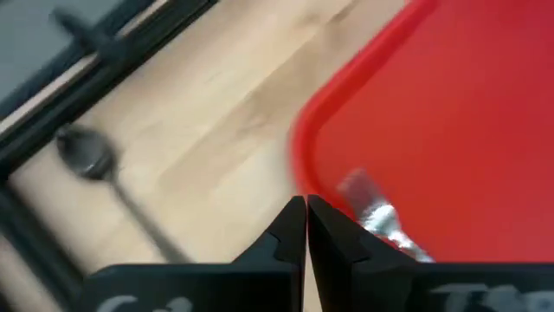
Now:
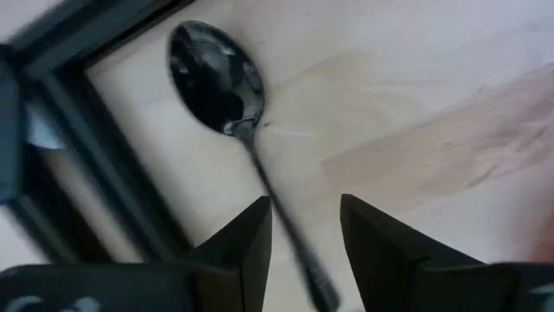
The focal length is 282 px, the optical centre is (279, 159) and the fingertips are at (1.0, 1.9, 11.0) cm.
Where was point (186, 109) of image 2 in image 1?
[71, 174]
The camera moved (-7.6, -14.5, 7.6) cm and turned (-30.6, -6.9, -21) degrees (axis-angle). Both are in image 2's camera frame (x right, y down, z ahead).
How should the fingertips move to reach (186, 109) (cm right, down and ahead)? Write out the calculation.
Match in image 1: (71, 174)
Lens distortion: small
Without the rotation = (71, 174) rotated by (30.6, 6.9, 21) degrees = (123, -63)
Disparity in y = -63 - 109 = -172 px
Pixels from centre = -63 - 159 = -222 px
Depth = (focal length * move down - pixels from centre * move ahead) / disparity = (282 * (-14.5) - (-222) * 7.6) / (-172) = (-4089 - (-1687.2)) / (-172) = -2401.8 / (-172) = 14.0 cm
Right of the camera = (x - centre x) * depth / focal length = (186 - 279) * 14.0 / 282 = -4.6 cm
Down from the camera = (y - centre y) * depth / focal length = (109 - 159) * 14.0 / 282 = -2.5 cm
From the fingertips = (right, down, depth) - fingertips = (-4.6, -2.5, 14.0) - (1.0, 1.9, 11.0) = (-5.6, -4.4, 3.0) cm
Would closing now pinch that exact spot? no
